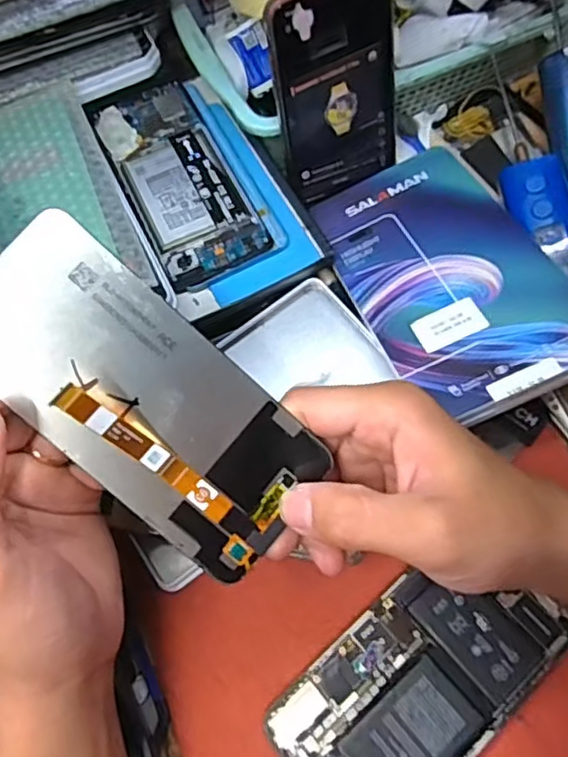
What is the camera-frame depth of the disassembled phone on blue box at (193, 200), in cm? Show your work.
Edge pixels: (135, 92), (229, 271)
True size across the line of sight ≈ 13.5 cm
Size in pixels = sqrt((229 - 135)^2 + (271 - 92)^2) = 202 px
Focal length ≈ 630 px
Distance = focal length * true size / size in pixels = 630 * 13.5 / 202 = 42.1 cm
